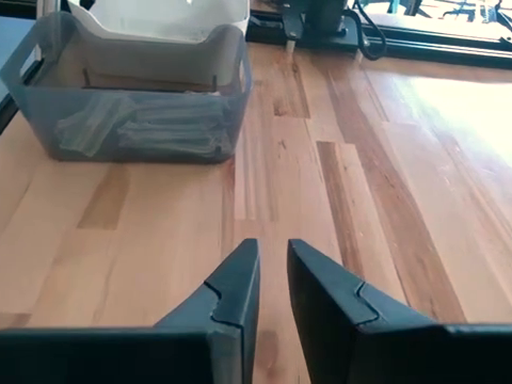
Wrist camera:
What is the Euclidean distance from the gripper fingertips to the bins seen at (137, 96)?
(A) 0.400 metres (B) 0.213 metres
(B)
